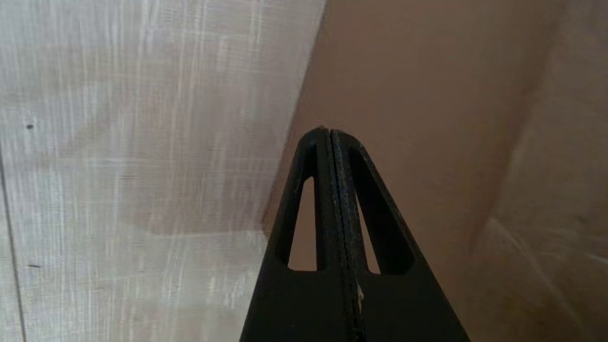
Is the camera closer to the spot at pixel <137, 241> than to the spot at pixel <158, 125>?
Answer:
no
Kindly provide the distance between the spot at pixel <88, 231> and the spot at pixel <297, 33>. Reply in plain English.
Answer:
Looks like 12.8 cm.
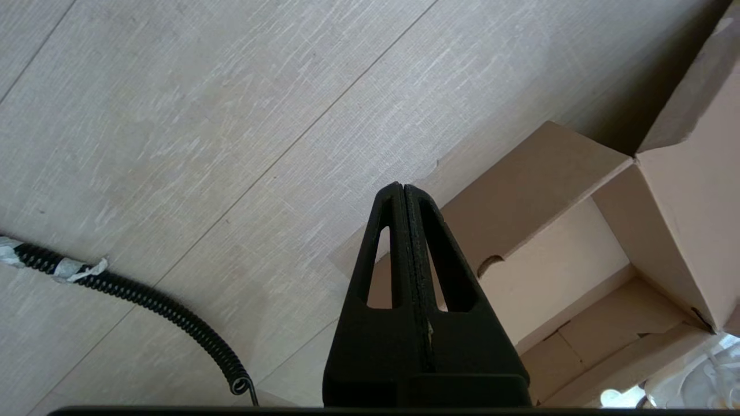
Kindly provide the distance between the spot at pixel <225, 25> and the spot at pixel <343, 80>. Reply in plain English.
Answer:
Looks like 11.1 cm.
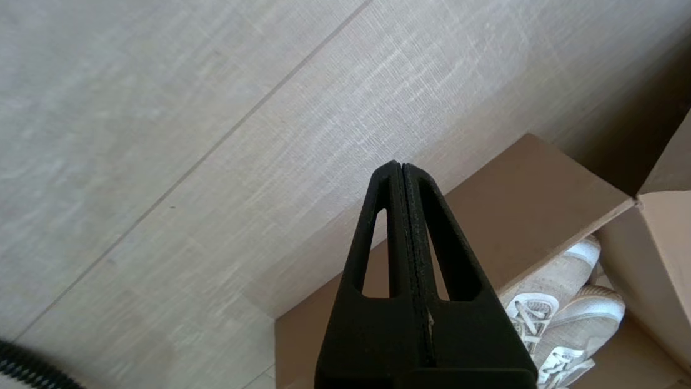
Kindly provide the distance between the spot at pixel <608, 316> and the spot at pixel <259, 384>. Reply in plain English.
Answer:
Looks like 36.3 cm.
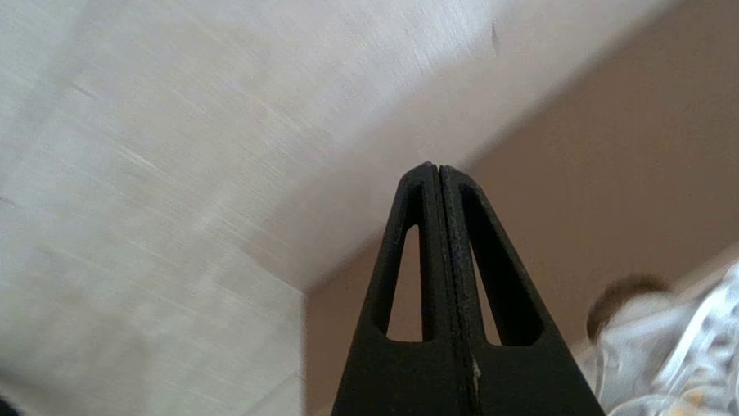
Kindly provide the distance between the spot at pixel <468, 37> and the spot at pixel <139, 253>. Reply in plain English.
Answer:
Looks like 19.7 cm.
